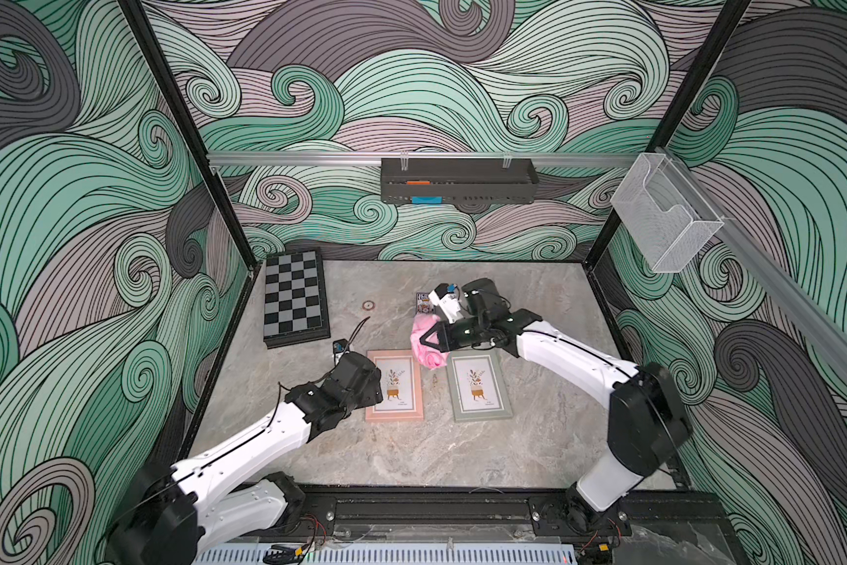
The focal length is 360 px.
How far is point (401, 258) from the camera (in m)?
1.263
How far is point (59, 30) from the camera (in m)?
0.587
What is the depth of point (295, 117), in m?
0.906
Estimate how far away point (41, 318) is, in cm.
55.3
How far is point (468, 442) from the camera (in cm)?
85.3
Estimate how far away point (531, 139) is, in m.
0.949
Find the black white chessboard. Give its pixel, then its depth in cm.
(295, 306), 107.0 cm
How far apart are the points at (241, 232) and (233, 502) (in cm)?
84.7
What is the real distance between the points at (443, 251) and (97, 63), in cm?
95.6
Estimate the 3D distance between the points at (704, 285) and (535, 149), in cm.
52.0
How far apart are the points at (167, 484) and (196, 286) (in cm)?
64.4
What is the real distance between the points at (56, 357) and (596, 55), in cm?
119.4
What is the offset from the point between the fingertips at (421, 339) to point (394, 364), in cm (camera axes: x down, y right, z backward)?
8.6, -6.9, -13.8
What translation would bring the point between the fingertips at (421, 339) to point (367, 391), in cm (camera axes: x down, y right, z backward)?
9.4, -11.8, 10.0
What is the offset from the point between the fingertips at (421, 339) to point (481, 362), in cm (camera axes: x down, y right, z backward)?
7.8, 16.7, -12.5
